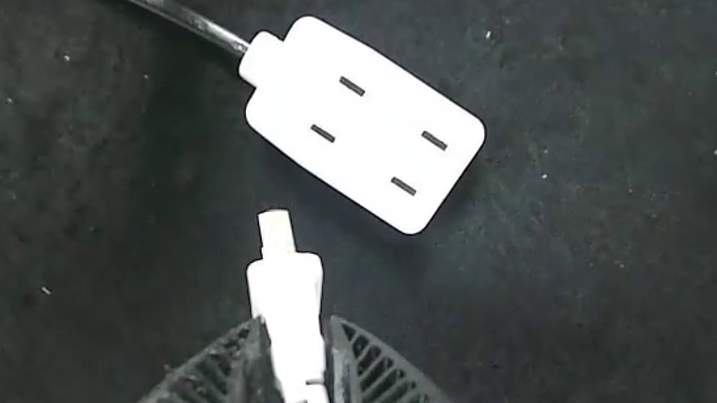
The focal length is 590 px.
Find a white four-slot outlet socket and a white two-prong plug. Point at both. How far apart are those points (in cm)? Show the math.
White four-slot outlet socket: at (365, 123), depth ≈ 13.0 cm
White two-prong plug: at (289, 306), depth ≈ 12.3 cm
Offset in the image plane ≈ 4.3 cm
Depth offset = 13.0 - 12.3 = 0.7 cm
Distance = √(offset in the image plane² + depth offset²) = √(4.3² + 0.7²) = 4.4 cm
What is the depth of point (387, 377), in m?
0.109
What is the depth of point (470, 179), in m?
0.152
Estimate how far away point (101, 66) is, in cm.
14.7
